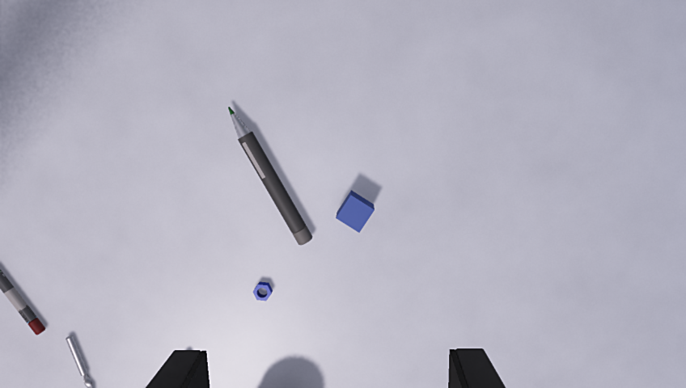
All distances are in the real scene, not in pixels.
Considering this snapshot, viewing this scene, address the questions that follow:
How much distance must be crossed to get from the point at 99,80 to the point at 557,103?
1.105 feet

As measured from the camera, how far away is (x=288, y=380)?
43.1 cm

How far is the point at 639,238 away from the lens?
1.314ft

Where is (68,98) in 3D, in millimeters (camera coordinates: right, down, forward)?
(-204, -71, 393)

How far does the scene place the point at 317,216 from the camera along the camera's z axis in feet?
1.33

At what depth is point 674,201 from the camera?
0.39 metres

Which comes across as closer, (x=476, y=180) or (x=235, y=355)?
(x=476, y=180)

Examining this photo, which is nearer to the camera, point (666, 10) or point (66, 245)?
point (666, 10)

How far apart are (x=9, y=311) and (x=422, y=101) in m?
0.37

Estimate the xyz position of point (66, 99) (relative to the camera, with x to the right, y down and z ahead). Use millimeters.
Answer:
(-206, -70, 393)

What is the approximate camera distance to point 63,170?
1.323ft

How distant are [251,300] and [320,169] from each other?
0.12 meters

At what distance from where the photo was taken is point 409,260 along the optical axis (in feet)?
1.34

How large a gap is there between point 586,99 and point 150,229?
0.34m

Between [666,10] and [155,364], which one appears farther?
[155,364]

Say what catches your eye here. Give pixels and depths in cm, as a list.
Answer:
- block (355, 211): 38.2 cm
- nut (261, 296): 41.4 cm
- marker (271, 181): 38.8 cm

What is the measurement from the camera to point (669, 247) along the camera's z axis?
1.316 ft

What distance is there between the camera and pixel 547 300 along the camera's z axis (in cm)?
41.2
